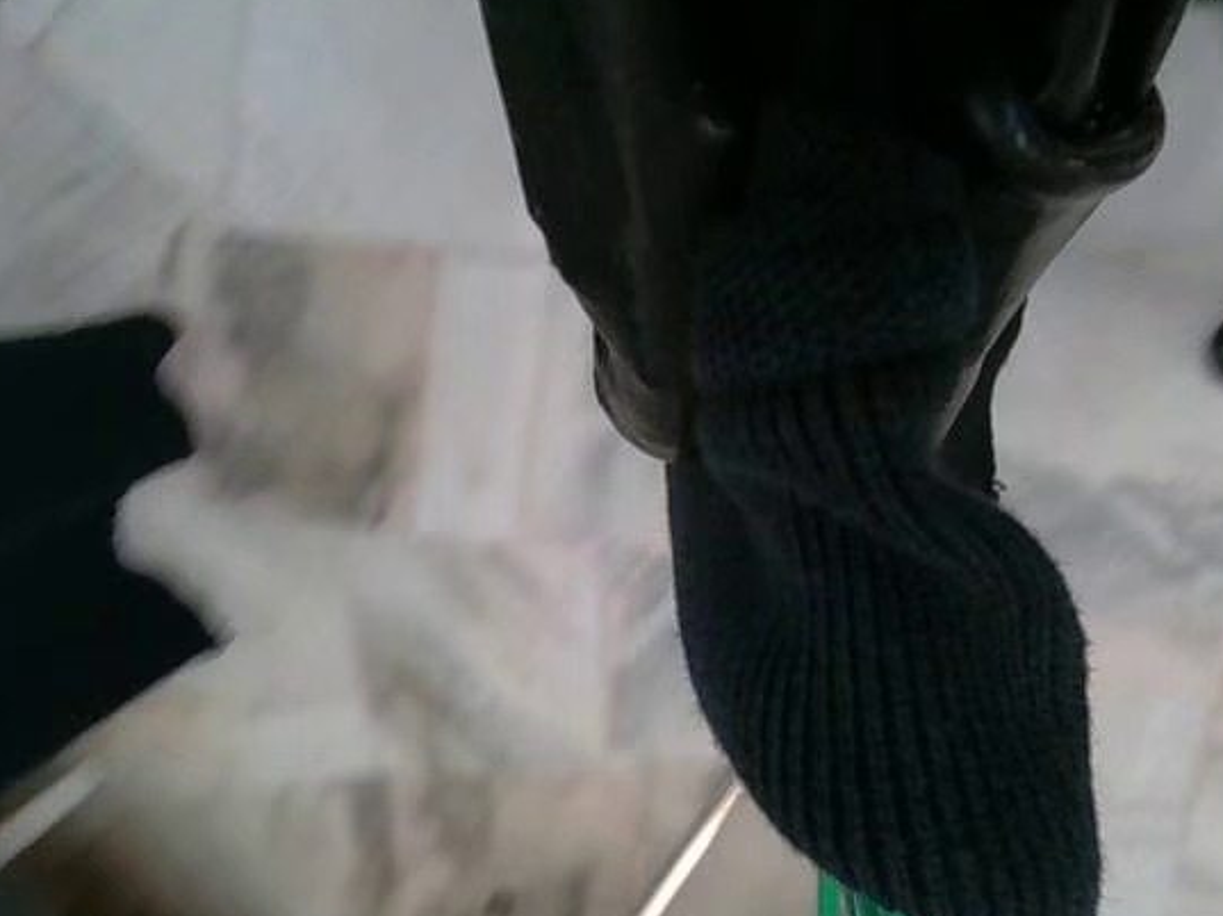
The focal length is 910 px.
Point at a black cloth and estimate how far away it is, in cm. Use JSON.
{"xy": [78, 632], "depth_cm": 82.3}
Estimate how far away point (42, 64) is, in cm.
86.7
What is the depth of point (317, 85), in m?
0.809
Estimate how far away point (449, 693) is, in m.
1.030
